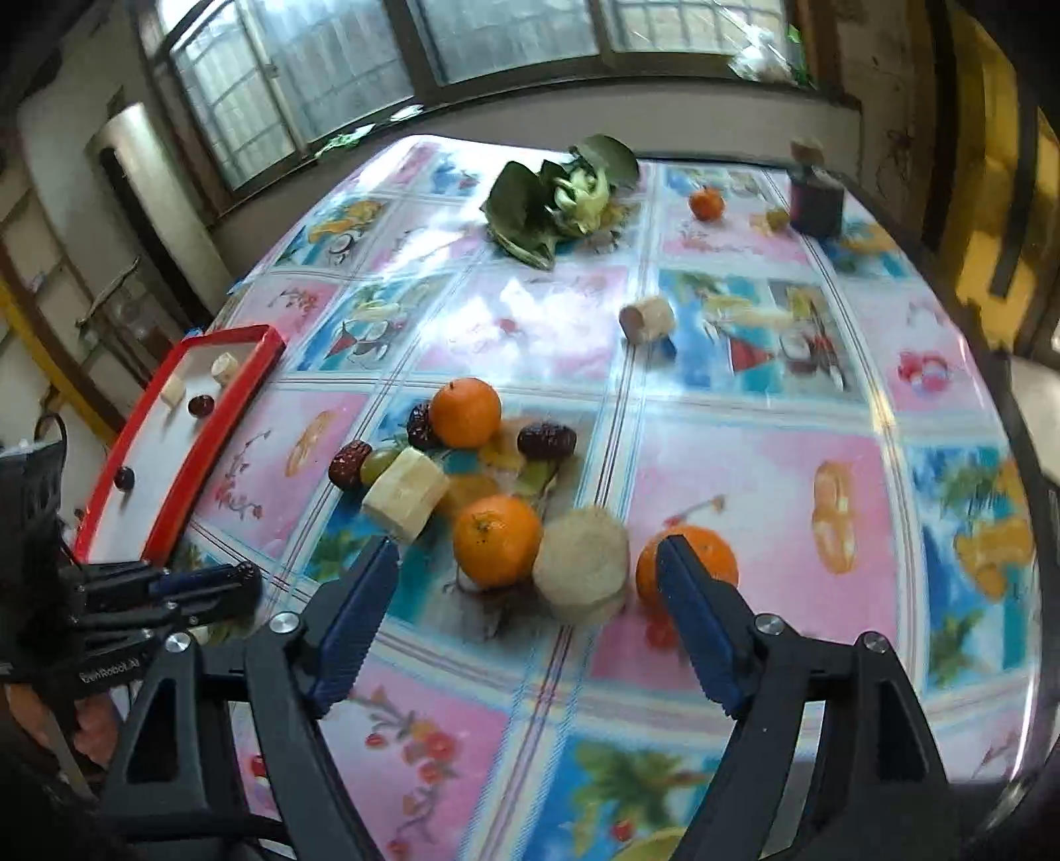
Question: Report the depth value at the green fruit near column 381, row 458. (Unit: centimetres) Format: JSON
Answer: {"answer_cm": 19.1}

Question: Tell me how wide the round pale slice near column 583, row 557 is. (Unit: centimetres) Format: JSON
Answer: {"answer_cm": 3.2}

Question: Camera-to-round pale slice near column 583, row 557 range, in centimetres? Format: JSON
Answer: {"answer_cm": 13.0}

Question: How far would I have to move to get from the green fruit near column 381, row 458 to the round pale slice near column 583, row 557 in a straight line, in centimetres? Format: JSON
Answer: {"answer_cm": 11.2}

